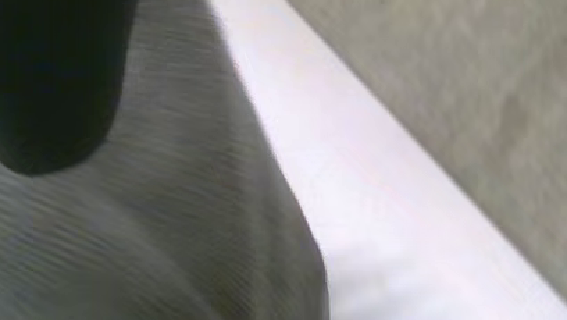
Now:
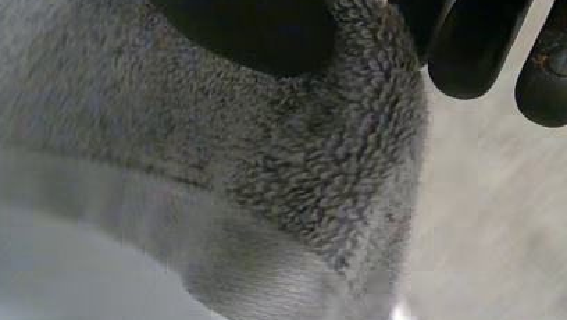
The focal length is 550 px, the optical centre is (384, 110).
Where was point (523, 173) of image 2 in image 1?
out of view
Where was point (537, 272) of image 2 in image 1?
out of view
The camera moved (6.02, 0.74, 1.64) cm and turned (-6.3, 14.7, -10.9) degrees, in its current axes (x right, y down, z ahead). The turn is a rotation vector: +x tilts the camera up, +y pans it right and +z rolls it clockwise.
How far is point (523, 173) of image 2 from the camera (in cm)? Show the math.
Match in image 1: out of view, so can't triangulate
Depth by eye ~ 54.7 cm
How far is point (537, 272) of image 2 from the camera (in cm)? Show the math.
Match in image 1: out of view, so can't triangulate
Depth by eye ~ 54.1 cm
